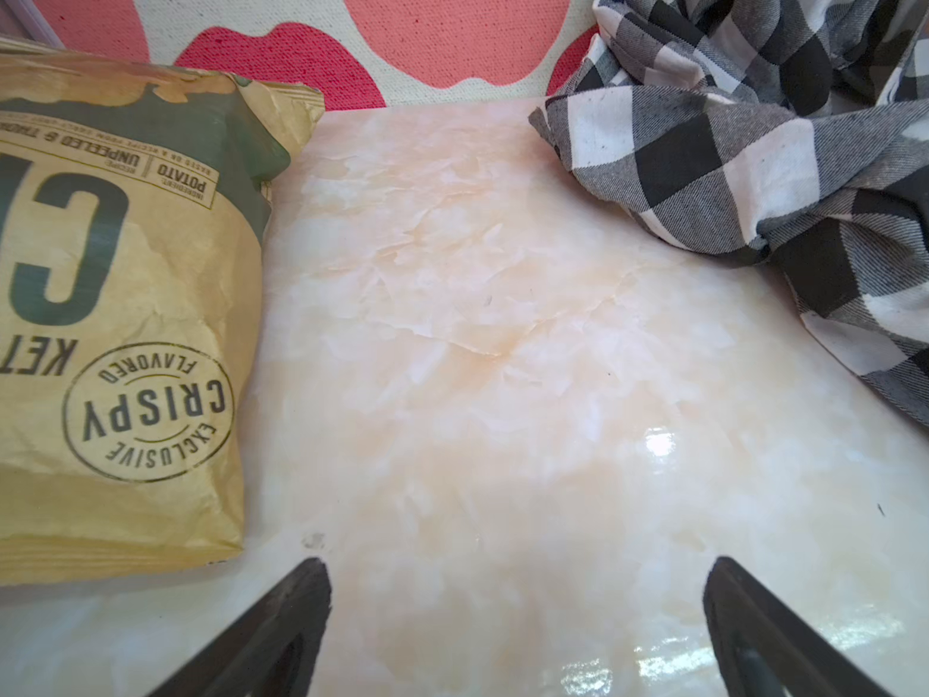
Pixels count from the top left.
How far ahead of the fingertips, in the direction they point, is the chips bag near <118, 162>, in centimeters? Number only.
10.3
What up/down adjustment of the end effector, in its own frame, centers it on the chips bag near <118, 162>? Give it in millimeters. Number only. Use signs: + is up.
80
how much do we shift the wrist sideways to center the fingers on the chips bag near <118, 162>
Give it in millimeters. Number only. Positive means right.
-154
